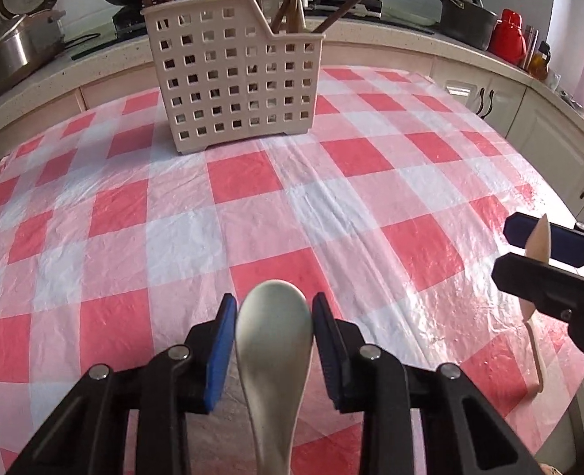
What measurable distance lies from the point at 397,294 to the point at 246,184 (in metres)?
0.144

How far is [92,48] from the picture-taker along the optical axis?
0.960 feet

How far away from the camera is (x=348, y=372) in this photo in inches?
2.96

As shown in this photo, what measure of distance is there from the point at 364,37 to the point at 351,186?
0.371m

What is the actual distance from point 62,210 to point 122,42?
32.8 centimetres

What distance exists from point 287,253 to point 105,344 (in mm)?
136

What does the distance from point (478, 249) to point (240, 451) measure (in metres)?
0.224

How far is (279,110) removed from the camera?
0.792 feet

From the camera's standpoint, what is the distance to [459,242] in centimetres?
19.6

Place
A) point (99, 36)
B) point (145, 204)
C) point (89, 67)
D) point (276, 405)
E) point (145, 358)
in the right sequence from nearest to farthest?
1. point (276, 405)
2. point (145, 358)
3. point (145, 204)
4. point (89, 67)
5. point (99, 36)

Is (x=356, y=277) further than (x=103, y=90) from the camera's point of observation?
No

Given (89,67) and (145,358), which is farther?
(89,67)

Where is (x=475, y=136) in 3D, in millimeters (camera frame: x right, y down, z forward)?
(275, -147, 318)

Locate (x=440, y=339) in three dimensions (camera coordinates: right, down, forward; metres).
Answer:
(0.096, 0.065, 0.148)

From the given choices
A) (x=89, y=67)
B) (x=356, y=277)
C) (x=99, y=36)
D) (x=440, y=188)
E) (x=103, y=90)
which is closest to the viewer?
(x=356, y=277)

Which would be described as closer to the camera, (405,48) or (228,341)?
(228,341)

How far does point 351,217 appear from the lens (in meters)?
0.204

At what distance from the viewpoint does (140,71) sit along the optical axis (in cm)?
32.4

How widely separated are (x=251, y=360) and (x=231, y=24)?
0.742 feet

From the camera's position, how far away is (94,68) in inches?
10.72

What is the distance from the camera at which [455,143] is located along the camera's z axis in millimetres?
296

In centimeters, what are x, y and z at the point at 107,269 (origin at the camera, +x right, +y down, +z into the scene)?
(-13.3, 2.4, 16.4)

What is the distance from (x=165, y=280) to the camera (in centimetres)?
16.4
